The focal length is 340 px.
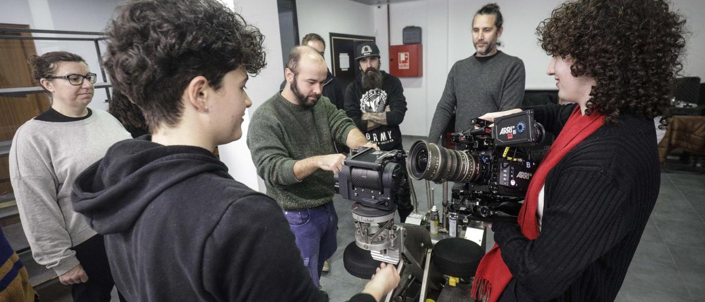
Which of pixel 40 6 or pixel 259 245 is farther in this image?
pixel 40 6

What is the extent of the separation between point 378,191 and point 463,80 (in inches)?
56.7

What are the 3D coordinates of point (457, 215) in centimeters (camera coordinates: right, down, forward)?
(36, 22, 116)

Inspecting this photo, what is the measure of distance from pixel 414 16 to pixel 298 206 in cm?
516

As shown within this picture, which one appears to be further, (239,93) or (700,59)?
(700,59)

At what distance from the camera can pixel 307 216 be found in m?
1.65

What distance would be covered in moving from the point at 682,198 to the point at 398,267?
376cm

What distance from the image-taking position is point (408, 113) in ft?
21.0

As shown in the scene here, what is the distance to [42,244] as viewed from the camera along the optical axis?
56.1 inches

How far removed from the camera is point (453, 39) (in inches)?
224

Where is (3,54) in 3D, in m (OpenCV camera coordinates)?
(-2.38, -0.66, 2.34)

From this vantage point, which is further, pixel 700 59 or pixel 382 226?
pixel 700 59

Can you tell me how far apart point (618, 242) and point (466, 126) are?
4.94 feet

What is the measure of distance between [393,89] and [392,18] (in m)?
3.66

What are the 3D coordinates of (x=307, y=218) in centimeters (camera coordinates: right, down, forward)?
(-22, 32, 165)

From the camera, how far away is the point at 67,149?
59.7 inches

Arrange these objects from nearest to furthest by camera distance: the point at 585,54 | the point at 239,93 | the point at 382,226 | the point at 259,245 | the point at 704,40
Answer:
the point at 259,245 → the point at 239,93 → the point at 585,54 → the point at 382,226 → the point at 704,40

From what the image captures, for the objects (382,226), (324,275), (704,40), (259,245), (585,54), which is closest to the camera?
(259,245)

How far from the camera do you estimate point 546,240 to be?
86 cm

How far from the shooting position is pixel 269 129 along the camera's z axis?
1.49 m

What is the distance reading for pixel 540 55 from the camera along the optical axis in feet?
17.0

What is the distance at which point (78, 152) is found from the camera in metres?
1.53

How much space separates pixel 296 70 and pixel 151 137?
932mm
